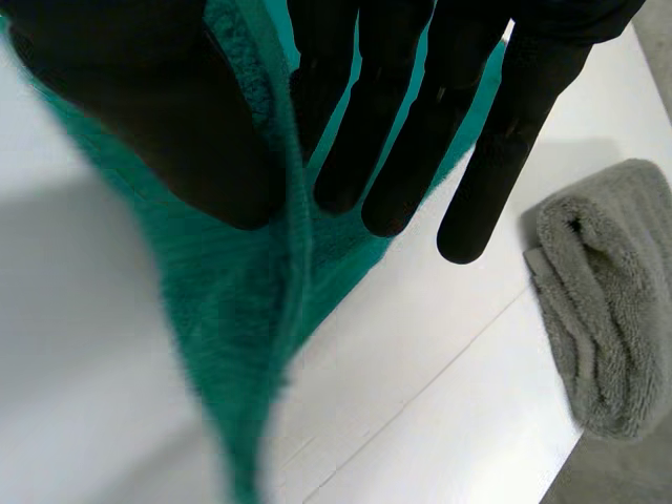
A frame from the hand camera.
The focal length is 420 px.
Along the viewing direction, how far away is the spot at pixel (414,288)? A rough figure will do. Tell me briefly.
The spot at pixel (414,288) sits 26cm from the camera.

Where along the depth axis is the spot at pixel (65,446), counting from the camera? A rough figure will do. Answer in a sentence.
Relative to the camera, the spot at pixel (65,446) sits at a depth of 15cm.

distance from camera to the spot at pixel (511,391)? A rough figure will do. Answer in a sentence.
The distance between the camera and the spot at pixel (511,391) comes out to 29cm.

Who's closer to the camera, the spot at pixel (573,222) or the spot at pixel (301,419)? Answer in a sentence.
Comparing how far the spot at pixel (573,222) and the spot at pixel (301,419) are from the camera, the nearer is the spot at pixel (301,419).

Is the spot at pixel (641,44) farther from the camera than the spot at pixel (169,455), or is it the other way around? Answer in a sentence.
Between the spot at pixel (641,44) and the spot at pixel (169,455), the object deeper in the scene is the spot at pixel (641,44).

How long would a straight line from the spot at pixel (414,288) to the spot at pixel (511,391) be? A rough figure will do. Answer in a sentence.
The Euclidean distance from the spot at pixel (414,288) to the spot at pixel (511,391) measures 11cm.

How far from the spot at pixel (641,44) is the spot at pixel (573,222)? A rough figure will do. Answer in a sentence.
A straight line from the spot at pixel (573,222) to the spot at pixel (641,44) would be 42cm long.

